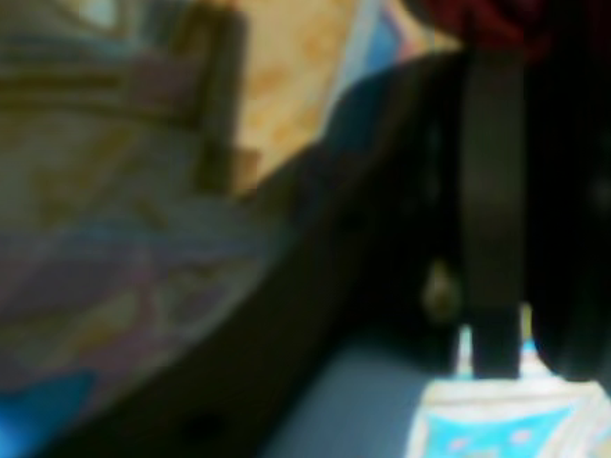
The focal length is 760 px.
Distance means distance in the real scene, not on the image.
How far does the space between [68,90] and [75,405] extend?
0.045m

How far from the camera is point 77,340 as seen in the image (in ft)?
0.381

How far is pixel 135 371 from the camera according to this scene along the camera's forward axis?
0.394 feet

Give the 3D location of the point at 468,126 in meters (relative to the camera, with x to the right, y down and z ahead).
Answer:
(0.019, -0.012, 0.087)

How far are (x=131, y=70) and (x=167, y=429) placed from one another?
5.2 centimetres

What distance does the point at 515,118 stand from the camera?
0.086 meters

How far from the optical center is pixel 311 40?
0.339ft

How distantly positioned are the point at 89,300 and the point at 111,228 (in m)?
0.011

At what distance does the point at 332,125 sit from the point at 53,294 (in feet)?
0.136

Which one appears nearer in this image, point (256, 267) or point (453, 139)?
point (453, 139)

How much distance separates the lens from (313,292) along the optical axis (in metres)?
0.076

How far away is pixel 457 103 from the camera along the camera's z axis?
0.301ft

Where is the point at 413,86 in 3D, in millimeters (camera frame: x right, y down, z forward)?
(15, -20, 107)

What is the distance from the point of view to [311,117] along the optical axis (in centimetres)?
10.8

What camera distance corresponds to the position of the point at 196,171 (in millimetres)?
109

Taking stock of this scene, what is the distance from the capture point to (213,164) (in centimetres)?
10.9

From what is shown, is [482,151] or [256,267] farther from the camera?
[256,267]

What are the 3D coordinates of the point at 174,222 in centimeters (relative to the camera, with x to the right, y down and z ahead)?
(-1.6, -0.1, 11.1)

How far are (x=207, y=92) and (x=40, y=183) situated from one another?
0.022m
